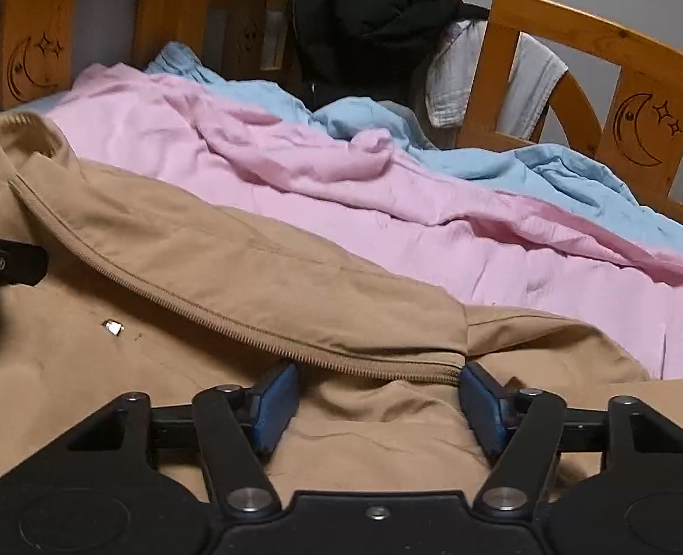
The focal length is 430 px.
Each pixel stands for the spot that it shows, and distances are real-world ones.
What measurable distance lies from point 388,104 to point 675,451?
1.514 ft

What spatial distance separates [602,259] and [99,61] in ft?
2.380

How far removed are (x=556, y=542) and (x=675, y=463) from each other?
1.19 inches

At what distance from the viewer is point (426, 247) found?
0.302 metres

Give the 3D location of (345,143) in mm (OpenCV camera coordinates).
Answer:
(3, -129, 402)

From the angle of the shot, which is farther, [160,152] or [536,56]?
[536,56]

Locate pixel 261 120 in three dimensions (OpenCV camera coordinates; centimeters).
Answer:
(-8.7, -16.5, 43.3)

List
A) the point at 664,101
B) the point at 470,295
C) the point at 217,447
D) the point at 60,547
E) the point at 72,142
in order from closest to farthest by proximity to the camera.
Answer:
the point at 60,547 → the point at 217,447 → the point at 470,295 → the point at 72,142 → the point at 664,101

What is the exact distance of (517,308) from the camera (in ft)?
0.691

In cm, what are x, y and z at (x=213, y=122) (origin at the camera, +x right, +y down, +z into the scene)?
(-12.2, -14.3, 37.5)

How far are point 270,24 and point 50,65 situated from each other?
0.571m

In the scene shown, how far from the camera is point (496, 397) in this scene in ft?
0.348

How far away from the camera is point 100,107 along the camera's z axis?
1.249 ft

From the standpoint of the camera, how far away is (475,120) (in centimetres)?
54.0

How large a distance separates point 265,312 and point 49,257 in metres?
0.109

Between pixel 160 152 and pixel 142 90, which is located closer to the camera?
pixel 160 152

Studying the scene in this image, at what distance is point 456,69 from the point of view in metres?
0.827

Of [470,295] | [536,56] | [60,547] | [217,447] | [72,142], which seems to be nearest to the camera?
[60,547]

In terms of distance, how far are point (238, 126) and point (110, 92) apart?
0.209 m

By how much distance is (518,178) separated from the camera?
1.570ft

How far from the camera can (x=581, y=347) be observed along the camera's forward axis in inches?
8.03

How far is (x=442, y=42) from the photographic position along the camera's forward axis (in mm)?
811

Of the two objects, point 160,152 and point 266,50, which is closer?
point 160,152
